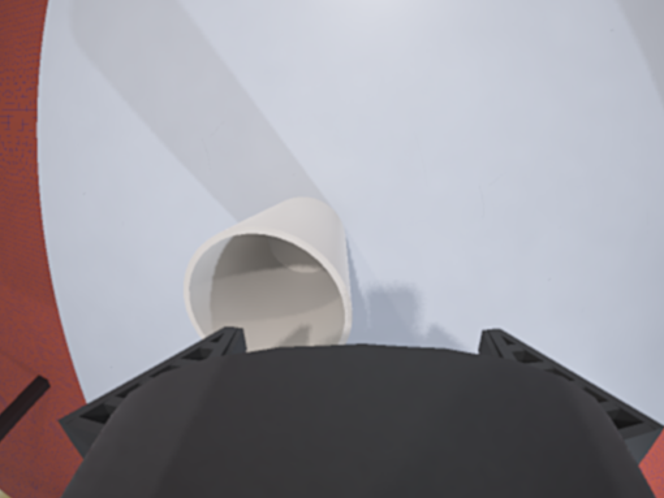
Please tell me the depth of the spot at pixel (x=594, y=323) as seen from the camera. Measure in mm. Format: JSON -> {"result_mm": 247}
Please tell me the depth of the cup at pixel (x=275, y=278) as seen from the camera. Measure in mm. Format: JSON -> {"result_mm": 240}
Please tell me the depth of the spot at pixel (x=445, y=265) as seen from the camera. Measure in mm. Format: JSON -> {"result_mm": 245}
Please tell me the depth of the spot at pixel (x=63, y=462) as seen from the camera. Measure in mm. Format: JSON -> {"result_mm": 1696}
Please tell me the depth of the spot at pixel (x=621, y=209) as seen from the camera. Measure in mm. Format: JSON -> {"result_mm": 211}
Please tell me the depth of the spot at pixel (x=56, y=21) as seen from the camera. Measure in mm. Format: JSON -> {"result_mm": 209}
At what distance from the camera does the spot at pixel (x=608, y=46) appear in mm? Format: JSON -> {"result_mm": 172}
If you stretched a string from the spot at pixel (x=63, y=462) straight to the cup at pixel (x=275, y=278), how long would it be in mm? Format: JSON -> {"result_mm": 2612}
